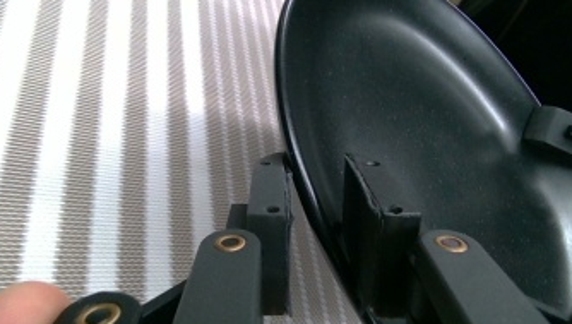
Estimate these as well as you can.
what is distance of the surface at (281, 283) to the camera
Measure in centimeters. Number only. 7.8
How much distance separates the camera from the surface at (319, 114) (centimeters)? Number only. 16.6
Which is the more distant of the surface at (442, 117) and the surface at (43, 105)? surface at (442, 117)
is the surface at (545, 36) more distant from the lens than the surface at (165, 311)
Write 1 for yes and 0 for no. 1
